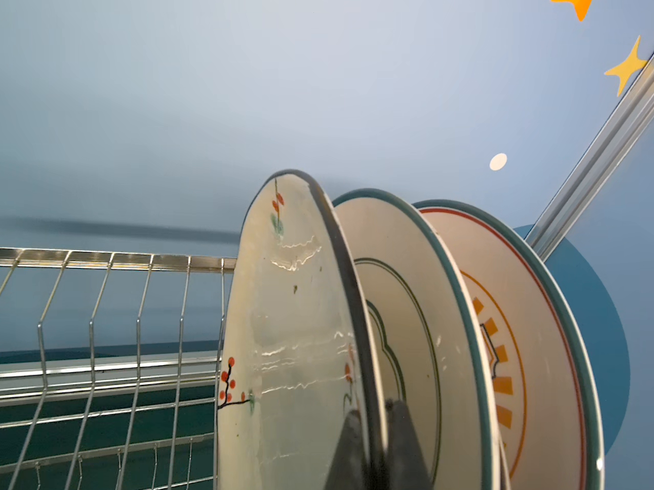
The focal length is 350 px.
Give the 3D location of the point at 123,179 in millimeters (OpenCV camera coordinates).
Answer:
(-194, -60, 355)

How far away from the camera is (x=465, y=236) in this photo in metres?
0.163

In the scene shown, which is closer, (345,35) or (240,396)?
(240,396)

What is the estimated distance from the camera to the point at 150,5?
276mm

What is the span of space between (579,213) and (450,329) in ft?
1.740

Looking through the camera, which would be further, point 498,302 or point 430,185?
point 430,185

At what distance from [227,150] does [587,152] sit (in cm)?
49.8

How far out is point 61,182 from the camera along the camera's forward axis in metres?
0.345

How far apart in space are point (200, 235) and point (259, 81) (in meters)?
0.178

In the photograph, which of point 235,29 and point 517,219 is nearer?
point 235,29

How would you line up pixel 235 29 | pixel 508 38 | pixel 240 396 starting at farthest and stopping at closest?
pixel 508 38 > pixel 235 29 > pixel 240 396

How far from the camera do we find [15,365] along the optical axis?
428 millimetres

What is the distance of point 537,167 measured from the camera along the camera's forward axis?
1.536 feet

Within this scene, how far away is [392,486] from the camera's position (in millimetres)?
69

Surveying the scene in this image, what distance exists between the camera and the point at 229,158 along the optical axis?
0.365 metres

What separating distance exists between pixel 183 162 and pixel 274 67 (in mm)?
126

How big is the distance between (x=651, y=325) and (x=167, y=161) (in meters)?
0.608

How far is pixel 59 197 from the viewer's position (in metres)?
0.353

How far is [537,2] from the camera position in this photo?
32.8 cm

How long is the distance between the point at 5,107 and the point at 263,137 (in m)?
0.201

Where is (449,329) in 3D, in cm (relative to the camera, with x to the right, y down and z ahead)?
(4.3, 2.7, 11.7)

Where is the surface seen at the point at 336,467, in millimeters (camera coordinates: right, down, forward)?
(2, 44, 75)

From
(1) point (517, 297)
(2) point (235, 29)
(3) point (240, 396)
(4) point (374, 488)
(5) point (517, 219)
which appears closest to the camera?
(4) point (374, 488)
